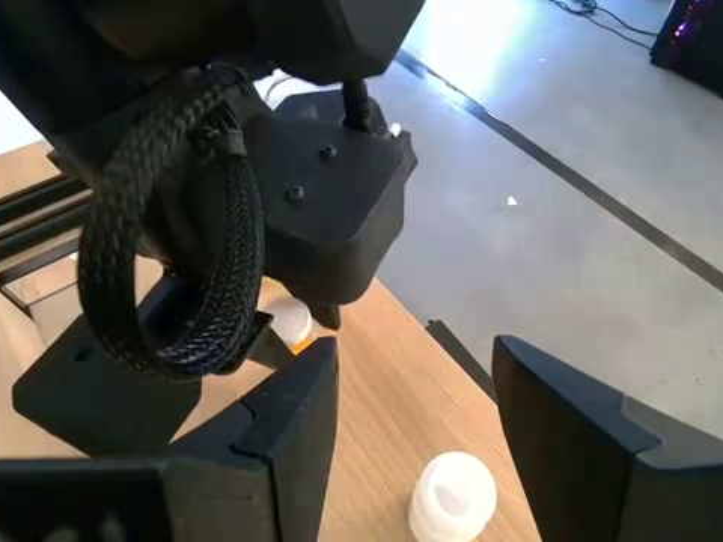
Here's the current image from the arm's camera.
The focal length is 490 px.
**Tell me the distance between the spot at pixel (627, 53) and the white bottle at (455, 497). [cm] No need to be exact.**
The estimated distance from the white bottle at (455, 497) to the spot at pixel (627, 53) is 287 cm.

**Tell me the distance between the spot at pixel (398, 113) and the spot at pixel (73, 384). [cm] No need to be exact.**
The estimated distance from the spot at pixel (73, 384) to the spot at pixel (398, 113) is 211 cm.

**Tell me the distance between the spot at pixel (38, 211) and the spot at pixel (585, 505). [cm] No need to be exact.**
The estimated distance from the spot at pixel (585, 505) to the spot at pixel (38, 211) is 66 cm.

**Tell me the distance between the spot at pixel (717, 261) and the spot at pixel (588, 426). [cm] No need to be exact.**
The estimated distance from the spot at pixel (588, 426) to the spot at pixel (717, 261) is 195 cm.

**From this vantage point, how far off is the white bottle at (455, 497), in cm? No need to be exact.**
From the viewpoint of this photo, the white bottle at (455, 497) is 19 cm away.

